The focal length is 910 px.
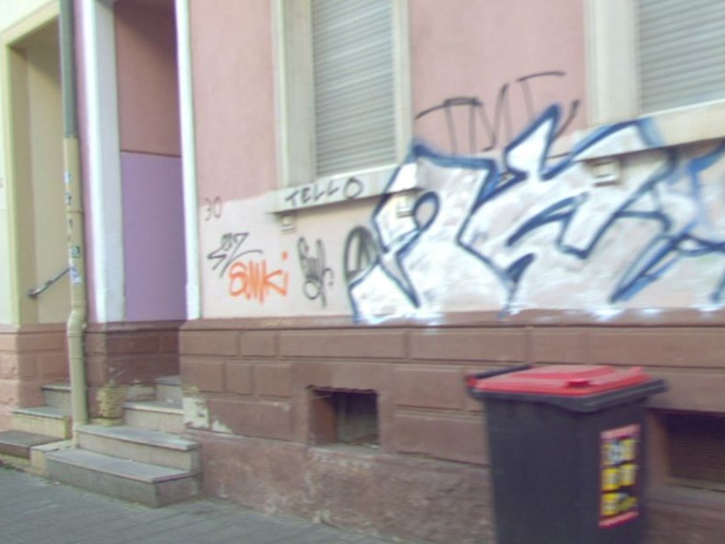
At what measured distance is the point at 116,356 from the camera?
8023mm

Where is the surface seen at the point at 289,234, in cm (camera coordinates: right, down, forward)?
(-44, -22, 598)

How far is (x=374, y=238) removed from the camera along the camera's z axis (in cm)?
531

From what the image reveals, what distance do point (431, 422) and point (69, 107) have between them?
16.2ft

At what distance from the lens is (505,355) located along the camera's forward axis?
14.4 feet

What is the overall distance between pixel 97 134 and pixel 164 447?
9.03 ft

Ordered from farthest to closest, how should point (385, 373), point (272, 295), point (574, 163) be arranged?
point (272, 295)
point (385, 373)
point (574, 163)

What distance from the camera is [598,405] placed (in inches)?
128

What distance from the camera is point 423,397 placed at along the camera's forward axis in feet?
16.1

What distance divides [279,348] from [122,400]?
101 inches

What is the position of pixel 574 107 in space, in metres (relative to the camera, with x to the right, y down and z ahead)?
(1.00, -0.76, 4.21)

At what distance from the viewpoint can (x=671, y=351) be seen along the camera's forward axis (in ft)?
12.0

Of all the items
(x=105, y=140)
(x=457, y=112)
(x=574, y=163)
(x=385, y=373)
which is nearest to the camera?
(x=574, y=163)

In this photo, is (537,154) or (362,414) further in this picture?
(362,414)

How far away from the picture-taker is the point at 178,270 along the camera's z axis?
27.9 ft

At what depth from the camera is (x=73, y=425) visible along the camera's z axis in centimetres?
844

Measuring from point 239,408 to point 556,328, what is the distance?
2.77 meters

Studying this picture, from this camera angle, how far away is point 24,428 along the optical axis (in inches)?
359

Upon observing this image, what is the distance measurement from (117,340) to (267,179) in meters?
2.61

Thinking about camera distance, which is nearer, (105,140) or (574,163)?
(574,163)

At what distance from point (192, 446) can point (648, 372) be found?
3881mm

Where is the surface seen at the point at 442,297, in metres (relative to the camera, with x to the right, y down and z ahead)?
(0.44, 0.13, 4.89)
